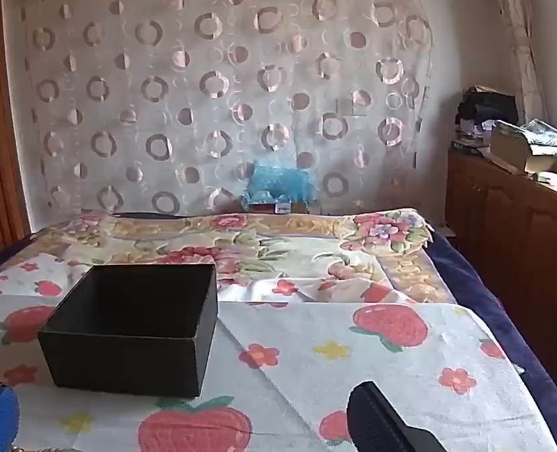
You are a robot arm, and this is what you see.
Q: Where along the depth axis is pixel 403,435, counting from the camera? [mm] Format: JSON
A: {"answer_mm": 79}
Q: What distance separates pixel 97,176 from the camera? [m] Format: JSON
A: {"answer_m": 2.142}
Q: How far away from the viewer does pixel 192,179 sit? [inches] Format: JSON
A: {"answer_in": 85.8}
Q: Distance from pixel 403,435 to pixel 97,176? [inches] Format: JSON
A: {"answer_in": 92.0}
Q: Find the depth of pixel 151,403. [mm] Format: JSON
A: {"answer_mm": 275}
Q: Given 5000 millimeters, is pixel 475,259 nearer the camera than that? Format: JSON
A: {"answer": true}
